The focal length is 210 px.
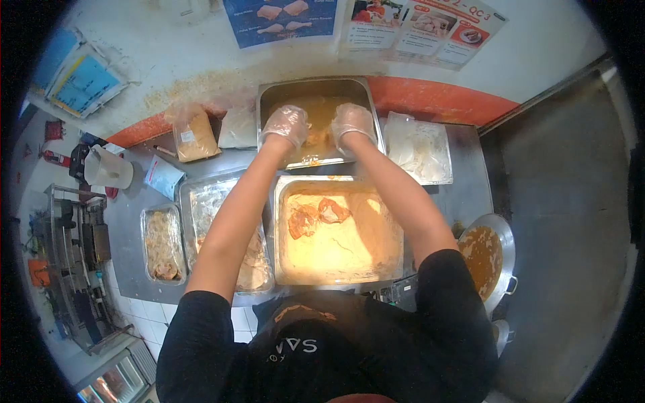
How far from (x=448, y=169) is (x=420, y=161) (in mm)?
134

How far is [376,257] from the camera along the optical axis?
0.591 m

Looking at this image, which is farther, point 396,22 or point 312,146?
point 312,146

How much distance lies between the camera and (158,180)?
532 millimetres

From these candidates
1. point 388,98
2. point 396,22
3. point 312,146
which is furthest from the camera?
point 388,98

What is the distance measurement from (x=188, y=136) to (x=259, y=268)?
1.549 ft

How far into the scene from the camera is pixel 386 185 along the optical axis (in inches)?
15.07

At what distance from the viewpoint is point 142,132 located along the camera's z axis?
52.1 centimetres

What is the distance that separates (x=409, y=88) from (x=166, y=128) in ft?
2.977

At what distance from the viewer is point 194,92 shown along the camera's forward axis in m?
0.446

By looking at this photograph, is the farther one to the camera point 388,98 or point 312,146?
point 388,98

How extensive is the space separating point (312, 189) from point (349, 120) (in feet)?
0.748

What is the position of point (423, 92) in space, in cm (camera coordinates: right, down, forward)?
(36.0, -39.5, 65.2)

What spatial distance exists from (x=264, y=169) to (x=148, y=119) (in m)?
0.550

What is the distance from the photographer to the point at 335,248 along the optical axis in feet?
1.968

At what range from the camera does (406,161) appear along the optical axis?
821mm

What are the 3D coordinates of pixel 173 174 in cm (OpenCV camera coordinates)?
(-51.4, -7.2, 54.4)

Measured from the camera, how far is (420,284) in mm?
318

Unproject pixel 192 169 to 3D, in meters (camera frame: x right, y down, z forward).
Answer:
(-0.470, -0.095, 0.602)

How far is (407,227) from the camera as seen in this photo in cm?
34.9

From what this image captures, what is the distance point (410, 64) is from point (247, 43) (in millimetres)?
450

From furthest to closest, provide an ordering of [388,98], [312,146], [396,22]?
[388,98]
[312,146]
[396,22]
